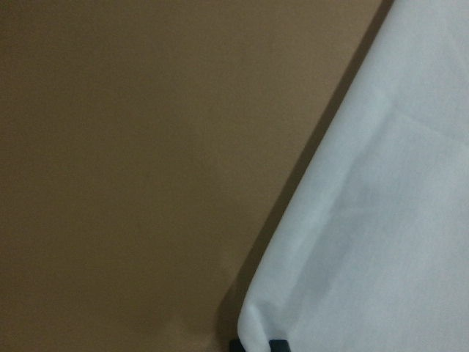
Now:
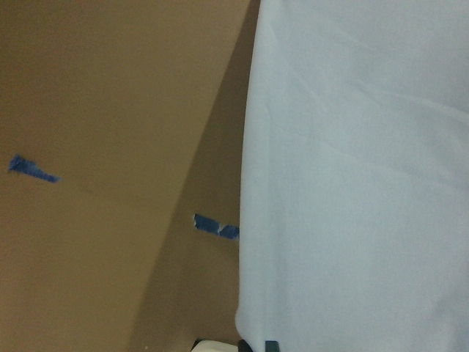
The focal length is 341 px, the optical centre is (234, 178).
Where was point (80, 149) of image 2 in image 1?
out of view
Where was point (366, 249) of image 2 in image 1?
out of view
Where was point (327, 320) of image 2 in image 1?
out of view
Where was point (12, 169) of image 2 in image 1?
out of view
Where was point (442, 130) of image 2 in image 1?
out of view
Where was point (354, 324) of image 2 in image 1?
out of view
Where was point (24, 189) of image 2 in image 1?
out of view
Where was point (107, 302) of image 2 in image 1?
out of view
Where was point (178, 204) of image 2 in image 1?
out of view
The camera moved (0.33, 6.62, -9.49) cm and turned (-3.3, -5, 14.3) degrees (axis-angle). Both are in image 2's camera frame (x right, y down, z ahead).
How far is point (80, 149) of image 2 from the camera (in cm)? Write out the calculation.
In image 1: out of view, so can't triangulate
Depth by eye ≈ 24.4 cm
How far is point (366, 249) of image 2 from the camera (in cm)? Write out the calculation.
In image 1: out of view, so can't triangulate
Depth by eye ≈ 27.5 cm
